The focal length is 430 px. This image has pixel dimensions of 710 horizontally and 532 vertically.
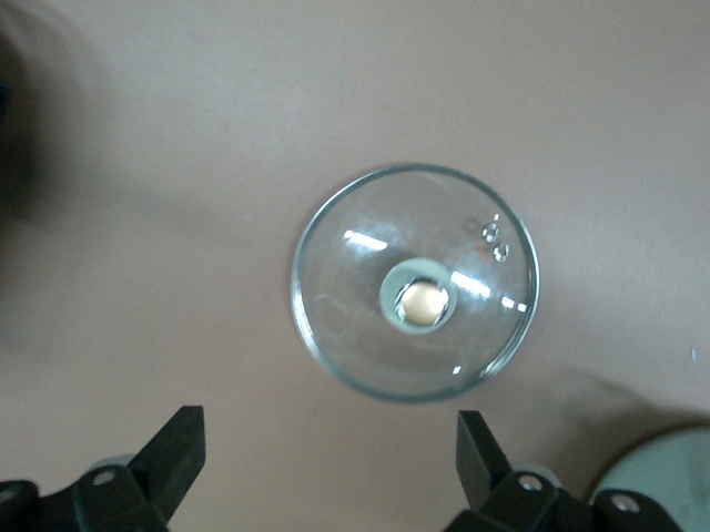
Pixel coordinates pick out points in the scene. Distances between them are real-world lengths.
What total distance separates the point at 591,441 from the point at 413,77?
41.9cm

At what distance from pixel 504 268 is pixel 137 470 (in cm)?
37.4

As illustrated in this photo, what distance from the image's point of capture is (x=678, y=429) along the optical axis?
1.478 ft

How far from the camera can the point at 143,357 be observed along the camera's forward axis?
450 millimetres

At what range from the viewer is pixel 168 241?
425 millimetres

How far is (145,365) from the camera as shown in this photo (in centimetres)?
45.2

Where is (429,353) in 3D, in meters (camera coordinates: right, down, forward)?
(0.073, 0.085, 0.442)

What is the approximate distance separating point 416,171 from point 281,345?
221mm

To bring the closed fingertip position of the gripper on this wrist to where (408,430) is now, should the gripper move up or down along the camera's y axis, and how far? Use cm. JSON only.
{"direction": "down", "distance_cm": 10.9}

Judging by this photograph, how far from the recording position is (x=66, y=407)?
0.46m

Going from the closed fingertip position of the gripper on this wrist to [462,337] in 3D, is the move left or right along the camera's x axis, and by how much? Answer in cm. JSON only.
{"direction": "right", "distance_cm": 11.6}

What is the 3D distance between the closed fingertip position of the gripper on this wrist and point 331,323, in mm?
275

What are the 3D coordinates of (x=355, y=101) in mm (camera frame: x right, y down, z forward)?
(-3, -156, 396)

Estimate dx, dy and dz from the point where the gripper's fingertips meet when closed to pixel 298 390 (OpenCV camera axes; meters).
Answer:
(-0.053, 0.065, 0.290)

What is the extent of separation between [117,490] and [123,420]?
0.43 m

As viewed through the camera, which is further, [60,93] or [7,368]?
[7,368]

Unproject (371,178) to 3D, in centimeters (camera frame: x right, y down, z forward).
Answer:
(1.2, -8.7, 40.8)

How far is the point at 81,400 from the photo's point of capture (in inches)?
18.17

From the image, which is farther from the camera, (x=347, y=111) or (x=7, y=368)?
(x=7, y=368)

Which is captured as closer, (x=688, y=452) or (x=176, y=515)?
(x=688, y=452)

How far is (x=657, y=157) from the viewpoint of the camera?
0.40m

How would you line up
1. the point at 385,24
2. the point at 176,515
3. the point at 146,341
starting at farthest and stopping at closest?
the point at 176,515
the point at 146,341
the point at 385,24

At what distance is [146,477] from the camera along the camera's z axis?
11.4cm

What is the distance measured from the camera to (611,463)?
46.3 centimetres

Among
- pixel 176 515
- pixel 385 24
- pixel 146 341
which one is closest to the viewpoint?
pixel 385 24

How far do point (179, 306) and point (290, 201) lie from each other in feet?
0.52

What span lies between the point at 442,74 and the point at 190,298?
326 millimetres
